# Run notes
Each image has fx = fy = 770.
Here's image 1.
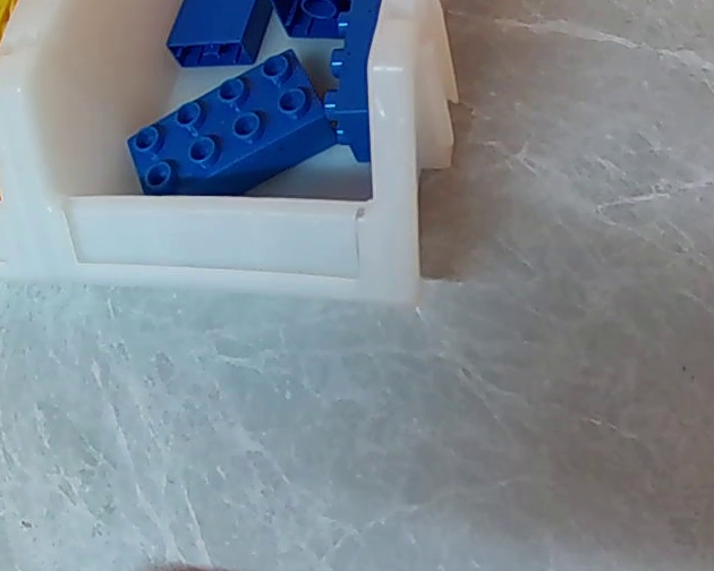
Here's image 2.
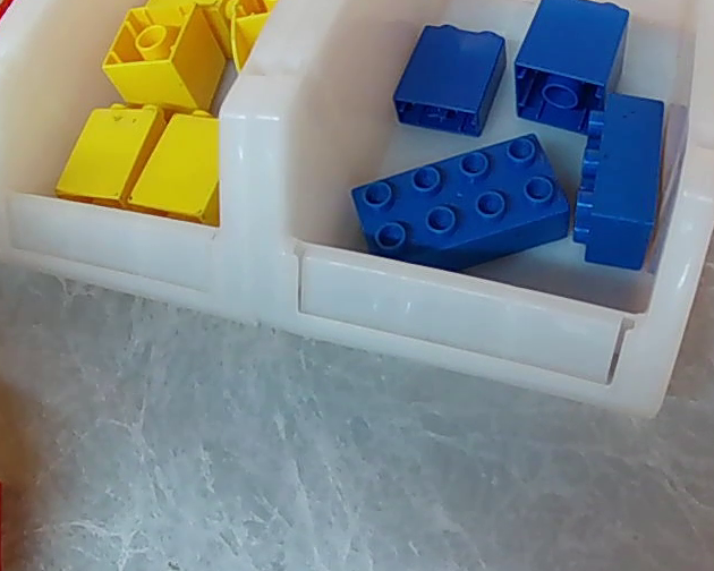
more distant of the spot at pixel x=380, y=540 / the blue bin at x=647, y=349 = spot at pixel x=380, y=540
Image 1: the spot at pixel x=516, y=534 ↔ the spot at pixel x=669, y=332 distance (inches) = 2.9
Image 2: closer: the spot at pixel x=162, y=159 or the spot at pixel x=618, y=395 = spot at pixel x=618, y=395
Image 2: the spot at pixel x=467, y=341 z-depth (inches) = 8.1
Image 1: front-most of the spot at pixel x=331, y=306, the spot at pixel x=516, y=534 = spot at pixel x=516, y=534
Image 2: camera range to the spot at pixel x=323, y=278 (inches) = 8.4
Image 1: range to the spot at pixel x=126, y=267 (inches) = 8.6
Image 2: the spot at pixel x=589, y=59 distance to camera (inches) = 9.4
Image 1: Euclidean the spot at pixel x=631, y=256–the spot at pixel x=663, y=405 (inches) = 1.8
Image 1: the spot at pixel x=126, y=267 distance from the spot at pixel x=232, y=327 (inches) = 1.6
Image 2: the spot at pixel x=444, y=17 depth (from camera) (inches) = 11.7
